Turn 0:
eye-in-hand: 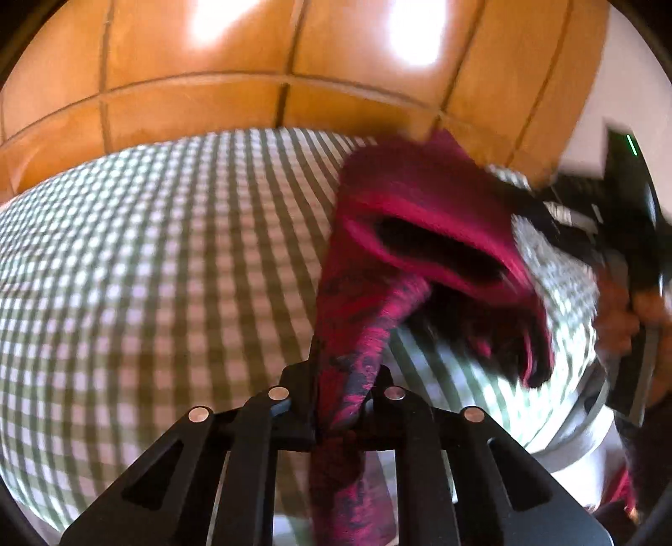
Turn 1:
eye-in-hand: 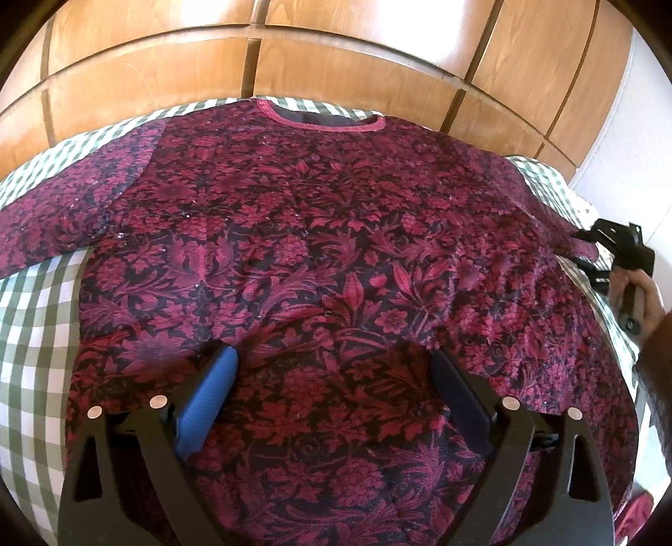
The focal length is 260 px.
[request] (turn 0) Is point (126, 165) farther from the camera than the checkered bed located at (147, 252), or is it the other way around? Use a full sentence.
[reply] Of point (126, 165) and the checkered bed located at (147, 252), the one with the larger depth is point (126, 165).
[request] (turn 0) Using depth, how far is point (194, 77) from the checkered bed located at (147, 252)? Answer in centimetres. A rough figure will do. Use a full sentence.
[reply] Point (194, 77) and the checkered bed located at (147, 252) are 37 cm apart.
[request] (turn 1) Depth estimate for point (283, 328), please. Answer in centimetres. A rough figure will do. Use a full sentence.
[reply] The picture puts point (283, 328) at a depth of 10 cm.
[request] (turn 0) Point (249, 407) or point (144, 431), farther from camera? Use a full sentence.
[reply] Of point (249, 407) and point (144, 431), the more remote from the camera is point (144, 431).
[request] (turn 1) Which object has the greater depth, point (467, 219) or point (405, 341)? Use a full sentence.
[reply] Of point (467, 219) and point (405, 341), the one with the larger depth is point (467, 219).
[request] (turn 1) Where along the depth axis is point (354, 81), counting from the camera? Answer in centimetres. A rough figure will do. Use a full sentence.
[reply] Looking through the camera, point (354, 81) is about 31 cm away.
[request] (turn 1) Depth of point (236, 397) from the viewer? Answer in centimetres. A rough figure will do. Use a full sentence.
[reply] The camera is separated from point (236, 397) by 8 cm.
